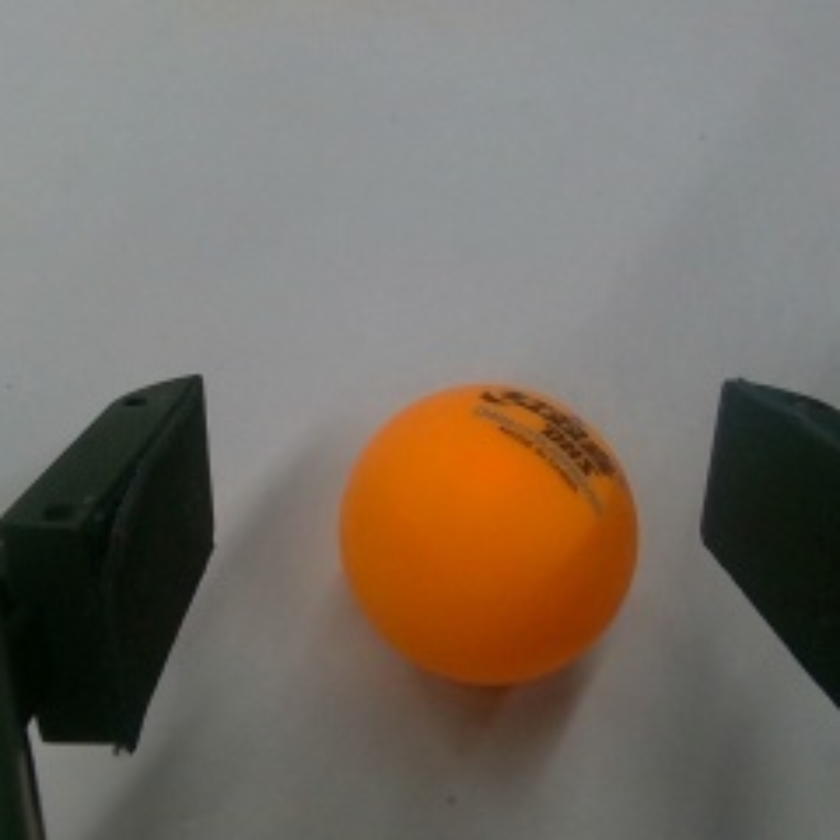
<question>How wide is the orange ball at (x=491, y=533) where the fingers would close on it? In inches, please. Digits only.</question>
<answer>1.4</answer>
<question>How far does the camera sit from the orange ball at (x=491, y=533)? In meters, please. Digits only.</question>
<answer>0.087</answer>
